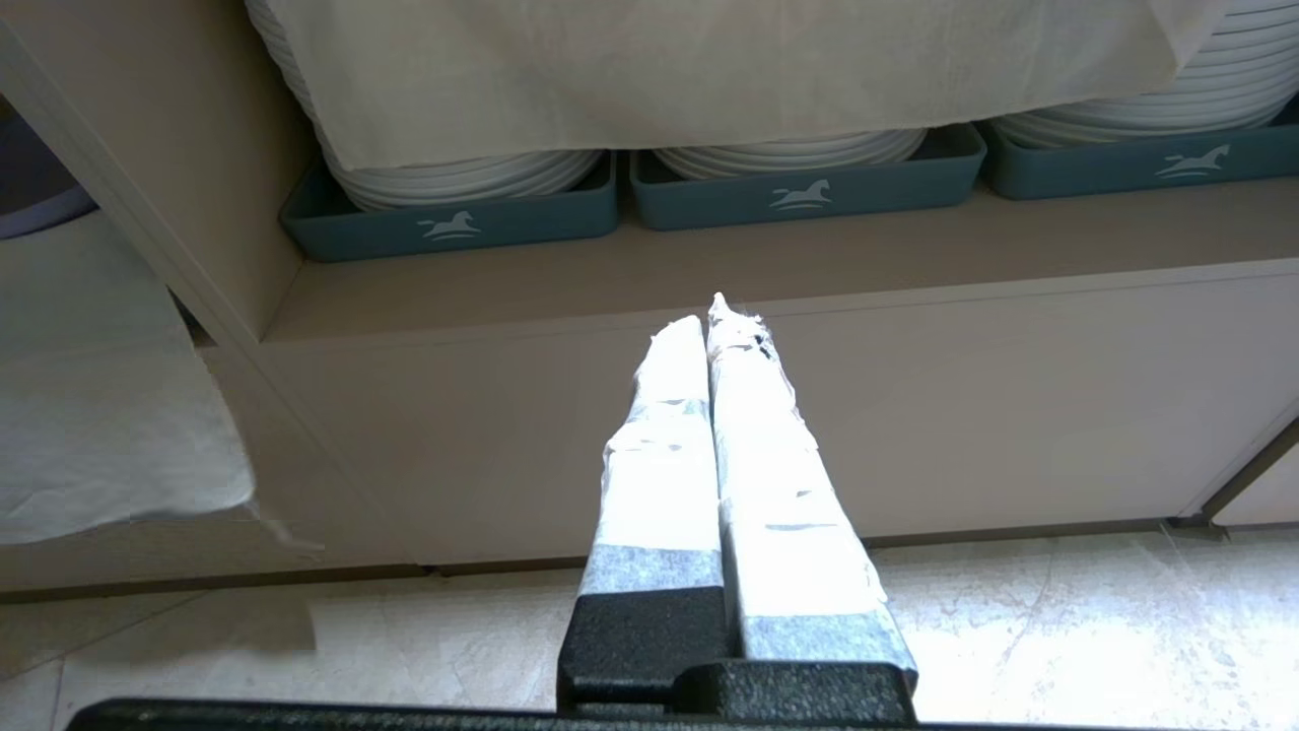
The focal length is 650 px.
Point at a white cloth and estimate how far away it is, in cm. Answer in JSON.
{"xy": [449, 79], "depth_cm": 40.8}
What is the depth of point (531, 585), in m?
0.727
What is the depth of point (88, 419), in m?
0.459
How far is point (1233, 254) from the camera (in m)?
0.421
